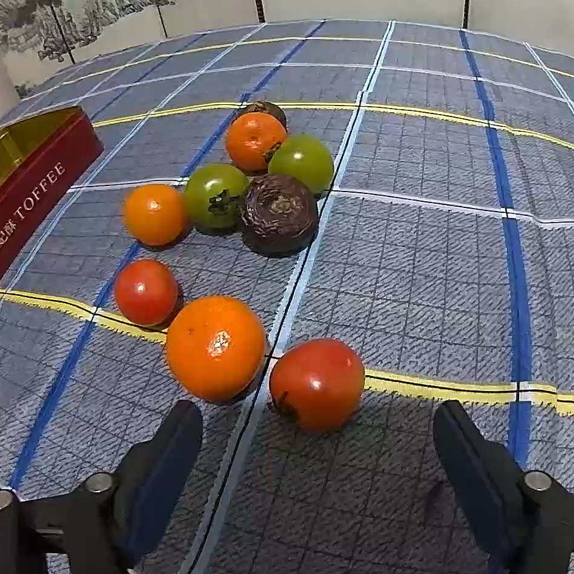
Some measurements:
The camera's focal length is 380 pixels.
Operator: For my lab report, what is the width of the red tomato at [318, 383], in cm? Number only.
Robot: 3.1
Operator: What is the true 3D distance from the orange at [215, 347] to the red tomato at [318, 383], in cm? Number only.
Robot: 3.8
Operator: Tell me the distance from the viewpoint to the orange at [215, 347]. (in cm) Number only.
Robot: 12.5
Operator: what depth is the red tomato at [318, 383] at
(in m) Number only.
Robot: 0.119
